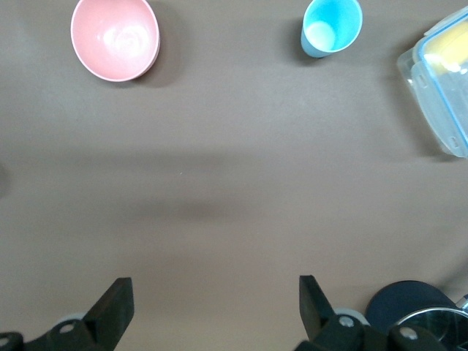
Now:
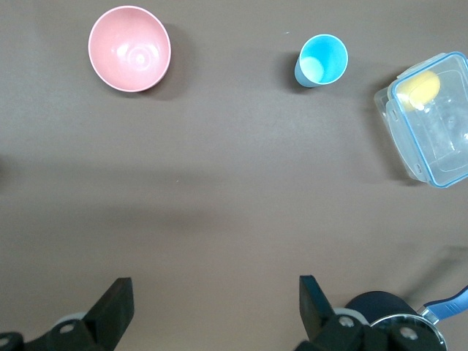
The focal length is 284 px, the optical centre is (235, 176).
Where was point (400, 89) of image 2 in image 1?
[428, 49]
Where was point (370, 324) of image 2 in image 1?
[400, 319]
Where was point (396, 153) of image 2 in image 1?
[426, 126]
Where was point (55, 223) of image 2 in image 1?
[64, 223]
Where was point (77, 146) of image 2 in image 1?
[76, 144]
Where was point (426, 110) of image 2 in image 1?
[463, 71]
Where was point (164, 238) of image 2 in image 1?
[172, 234]
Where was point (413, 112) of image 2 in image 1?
[446, 75]
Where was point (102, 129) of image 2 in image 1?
[98, 124]
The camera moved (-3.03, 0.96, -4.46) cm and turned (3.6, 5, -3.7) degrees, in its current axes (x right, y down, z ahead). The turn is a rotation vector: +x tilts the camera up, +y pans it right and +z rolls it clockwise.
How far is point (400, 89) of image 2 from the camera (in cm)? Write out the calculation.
Same point in image 1: (428, 49)
Lens distortion: small
Corrected for the turn = (428, 49) rotated by (-3.6, -5, 3.7) degrees = (396, 87)
Parallax in x = 396 - 400 = -4 px, too small to triangulate
Depth by eye ≈ 45.8 cm
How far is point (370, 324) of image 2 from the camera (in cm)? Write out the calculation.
Same point in image 1: (400, 319)
Lens distortion: small
Corrected for the turn = (400, 319) rotated by (-3.6, -5, 3.7) degrees = (364, 345)
Parallax in y = 345 - 324 = 21 px
Pixels from centre = 345 - 176 = 169 px
Depth = (focal length * move down - pixels from centre * move ahead) / parallax = (284 * 0.96 - 169 * (-4.46)) / 21 = (272.64 - (-753.74)) / 21 = 1026.38 / 21 = 48.9 cm
